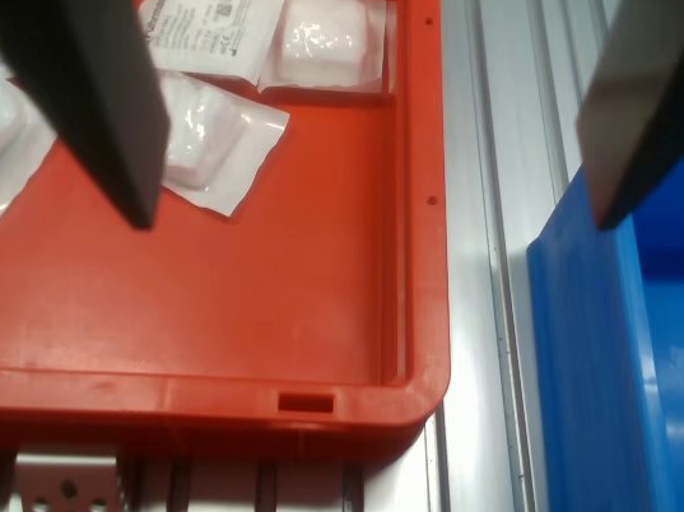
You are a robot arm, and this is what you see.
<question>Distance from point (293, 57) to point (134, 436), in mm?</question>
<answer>226</answer>
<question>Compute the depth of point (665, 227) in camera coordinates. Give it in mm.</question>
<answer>393</answer>
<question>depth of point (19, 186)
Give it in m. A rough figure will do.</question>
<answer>0.42</answer>
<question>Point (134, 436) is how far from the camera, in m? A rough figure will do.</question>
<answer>0.32</answer>
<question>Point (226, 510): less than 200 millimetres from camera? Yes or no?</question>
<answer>No.</answer>
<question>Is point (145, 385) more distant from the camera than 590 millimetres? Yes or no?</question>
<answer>No.</answer>
